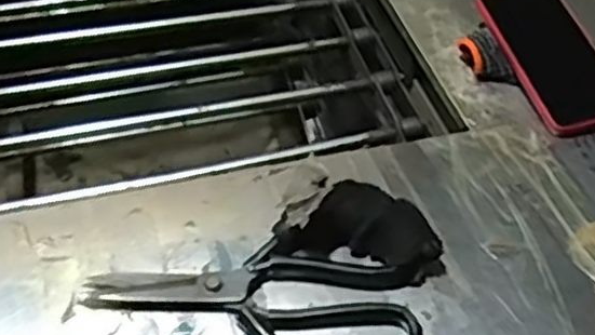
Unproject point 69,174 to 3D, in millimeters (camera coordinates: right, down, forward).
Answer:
(-417, 13, 1440)

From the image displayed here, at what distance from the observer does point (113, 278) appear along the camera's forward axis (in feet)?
1.534

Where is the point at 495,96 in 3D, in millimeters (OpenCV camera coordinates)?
(164, -59, 611)

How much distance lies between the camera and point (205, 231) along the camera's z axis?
0.501m

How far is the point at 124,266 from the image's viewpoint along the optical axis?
0.479 metres

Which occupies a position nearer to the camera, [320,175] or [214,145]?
[320,175]

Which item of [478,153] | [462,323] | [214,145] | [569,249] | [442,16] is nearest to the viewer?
[462,323]

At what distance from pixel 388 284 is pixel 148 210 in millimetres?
168

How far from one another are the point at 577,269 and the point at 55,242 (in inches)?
13.27

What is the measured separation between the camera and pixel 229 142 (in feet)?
4.969

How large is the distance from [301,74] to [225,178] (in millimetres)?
513

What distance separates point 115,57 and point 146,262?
61.1 cm

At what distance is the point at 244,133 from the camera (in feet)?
5.048

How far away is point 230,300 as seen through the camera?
0.450 m

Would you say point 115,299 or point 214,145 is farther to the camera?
point 214,145

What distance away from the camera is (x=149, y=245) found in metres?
0.491

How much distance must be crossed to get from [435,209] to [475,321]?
3.61 inches

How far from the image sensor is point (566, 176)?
54.7 centimetres

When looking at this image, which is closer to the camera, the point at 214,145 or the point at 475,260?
the point at 475,260

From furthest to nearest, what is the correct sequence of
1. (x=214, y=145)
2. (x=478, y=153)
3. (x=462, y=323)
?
(x=214, y=145), (x=478, y=153), (x=462, y=323)

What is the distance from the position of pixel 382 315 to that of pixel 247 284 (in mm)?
83

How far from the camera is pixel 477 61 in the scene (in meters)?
0.609

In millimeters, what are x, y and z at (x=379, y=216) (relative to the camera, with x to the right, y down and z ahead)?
(51, 31, 468)
